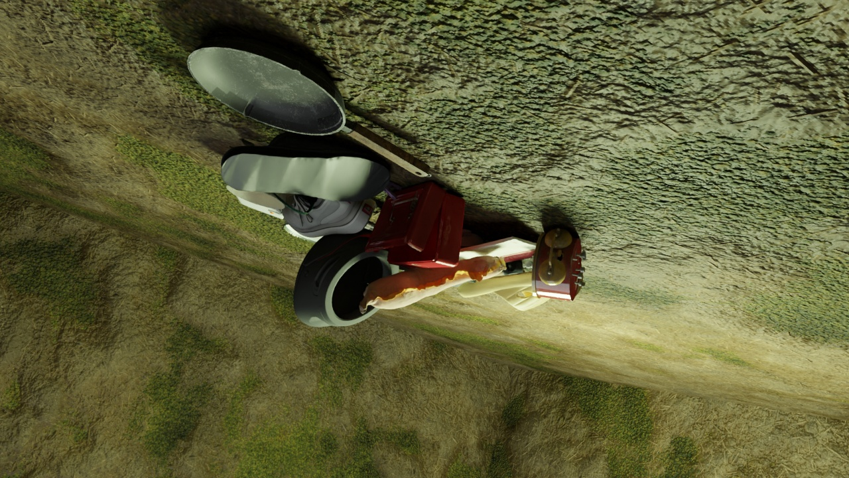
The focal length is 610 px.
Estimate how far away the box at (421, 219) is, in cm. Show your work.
Edges: (369, 235), (462, 235)
Physical size ≈ 16.1 cm
Size in pixels = 462 − 369 = 93 px
Distance = focal length × physical size / size in pixels = 610 × 16.1 / 93 = 105.6 cm
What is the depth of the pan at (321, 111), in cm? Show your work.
Edges: (191, 73), (427, 165)
Physical size ≈ 33.7 cm
Size in pixels = √((427 − 191)² + (165 − 73)²) = 253 px
Distance = focal length × physical size / size in pixels = 610 × 33.7 / 253 = 81.3 cm
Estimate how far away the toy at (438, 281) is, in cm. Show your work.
Edges: (359, 305), (501, 258)
Physical size ≈ 27.0 cm
Size in pixels = √((501 − 359)² + (305 − 258)²) = 150 px
Distance = focal length × physical size / size in pixels = 610 × 27.0 / 150 = 109.8 cm
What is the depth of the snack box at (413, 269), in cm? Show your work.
Edges: (402, 269), (474, 279)
Physical size ≈ 14.8 cm
Size in pixels = √((474 − 402)² + (279 − 269)²) = 73 px
Distance = focal length × physical size / size in pixels = 610 × 14.8 / 73 = 123.7 cm
